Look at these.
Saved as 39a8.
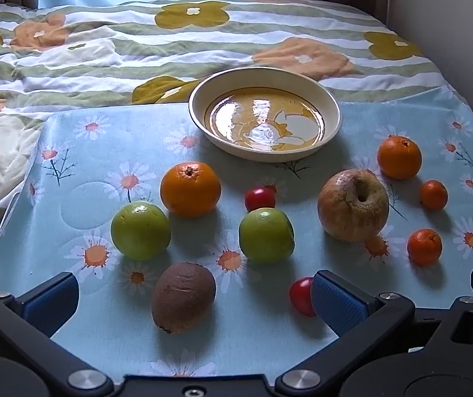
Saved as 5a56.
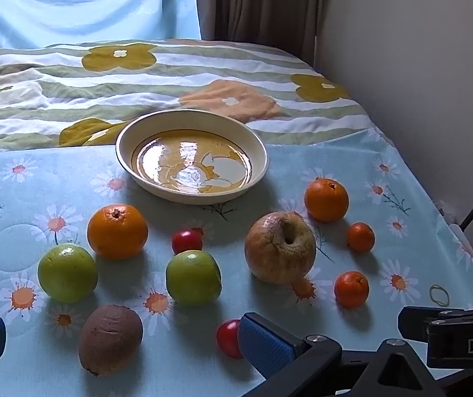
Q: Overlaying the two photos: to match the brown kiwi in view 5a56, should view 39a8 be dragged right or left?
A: left
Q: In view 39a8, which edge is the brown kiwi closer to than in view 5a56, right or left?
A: right
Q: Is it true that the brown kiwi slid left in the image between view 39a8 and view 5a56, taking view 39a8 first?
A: yes
